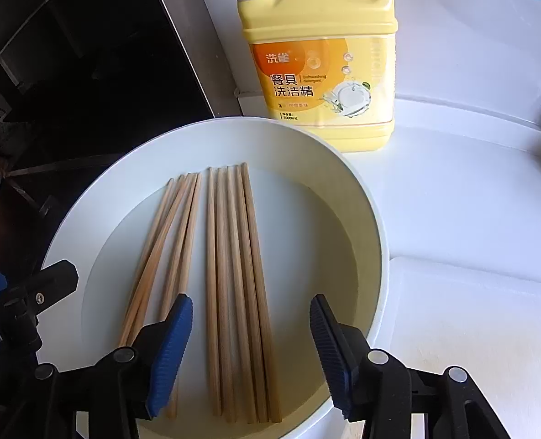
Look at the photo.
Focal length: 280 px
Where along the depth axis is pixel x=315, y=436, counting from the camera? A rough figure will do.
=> 6 inches.
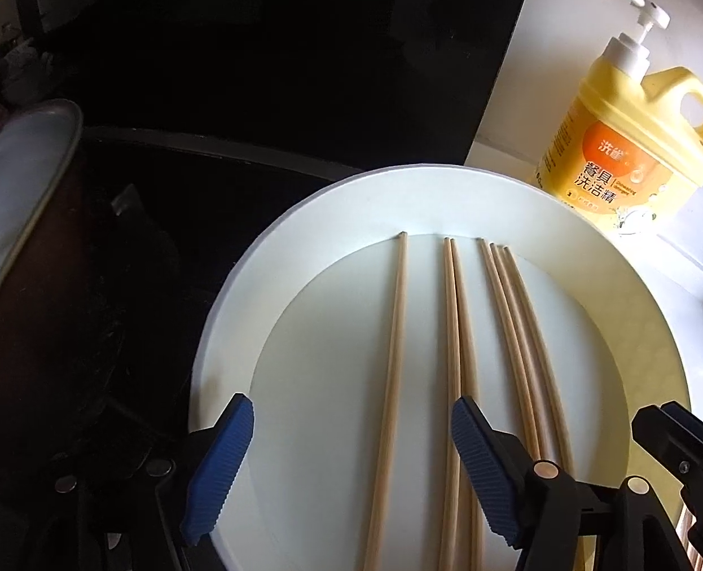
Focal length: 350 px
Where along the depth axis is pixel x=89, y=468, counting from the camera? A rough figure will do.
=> 5 inches.
